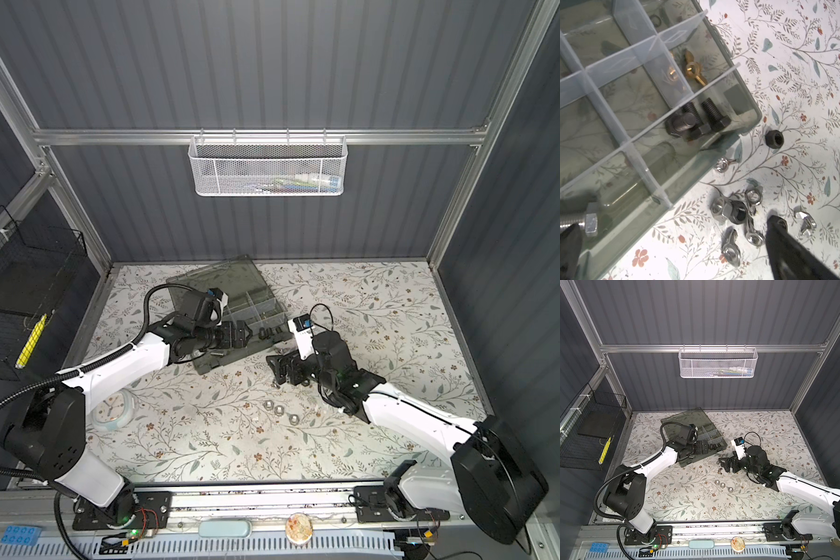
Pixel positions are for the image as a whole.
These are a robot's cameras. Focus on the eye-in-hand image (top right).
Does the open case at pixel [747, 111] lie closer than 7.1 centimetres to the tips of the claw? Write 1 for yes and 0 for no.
0
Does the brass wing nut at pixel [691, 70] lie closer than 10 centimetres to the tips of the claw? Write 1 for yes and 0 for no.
0
